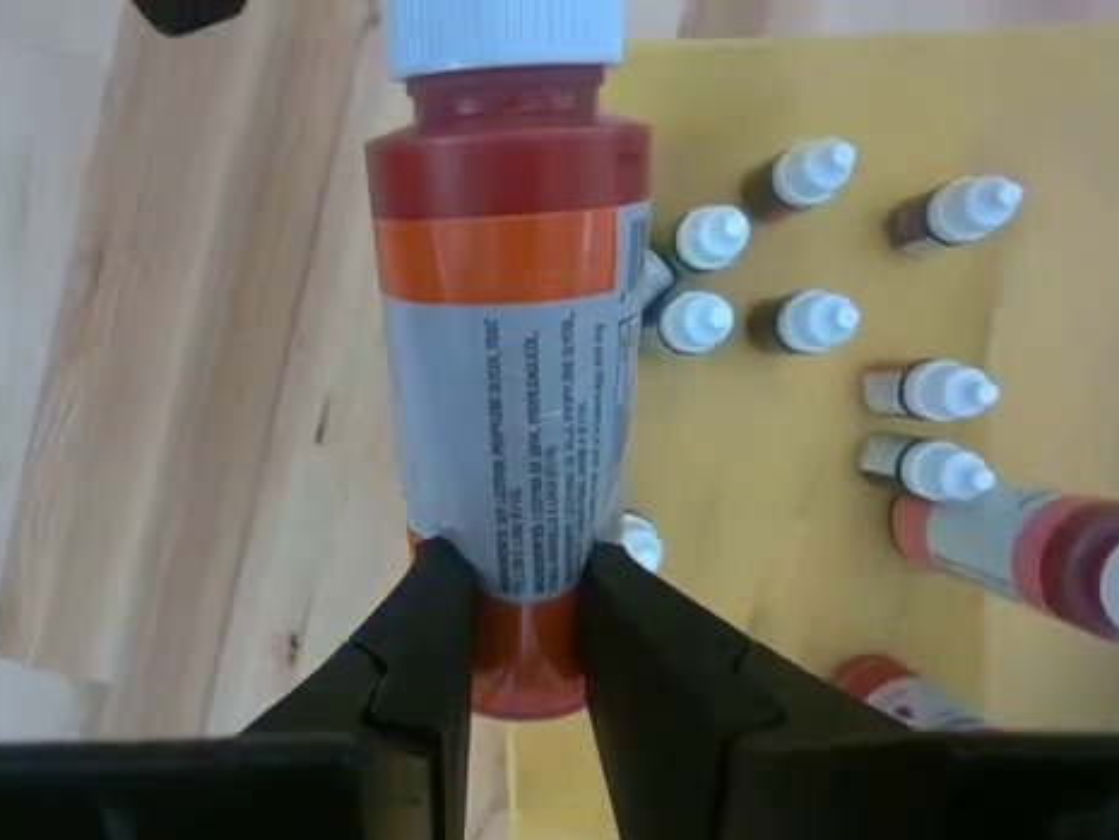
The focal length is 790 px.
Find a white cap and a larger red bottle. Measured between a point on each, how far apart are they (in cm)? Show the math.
White cap: at (559, 39), depth ≈ 8.1 cm
Larger red bottle: at (511, 176), depth ≈ 8.2 cm
Difference in the image plane ≈ 1.5 cm
Depth difference = 8.2 − 8.1 = 0.1 cm
Total distance = √(difference in the image plane² + depth difference²) = √(1.5² + 0.1²) = 1.5 cm
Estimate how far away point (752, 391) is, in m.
0.26
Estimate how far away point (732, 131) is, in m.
0.26
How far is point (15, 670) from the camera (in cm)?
26.7
